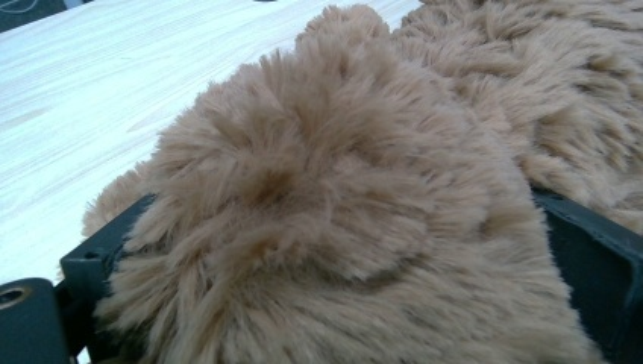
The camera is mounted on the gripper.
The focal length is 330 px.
In this image, the depth of the brown fur at pixel column 341, row 211 is roughly 55 millimetres.
In this image, the depth of the spot at pixel column 531, row 46 is roughly 95 millimetres.
In this image, the depth of the spot at pixel column 79, row 182 is roughly 193 millimetres.
In this image, the depth of the spot at pixel column 88, row 21 is roughly 279 millimetres.
In this image, the depth of the spot at pixel column 44, row 225 is roughly 178 millimetres.
In this image, the depth of the spot at pixel column 454, row 72 is roughly 90 millimetres.
From the lens, the spot at pixel column 166, row 34 is about 268 millimetres away.
Judging by eye, the spot at pixel column 100, row 79 is 240 millimetres from the camera.
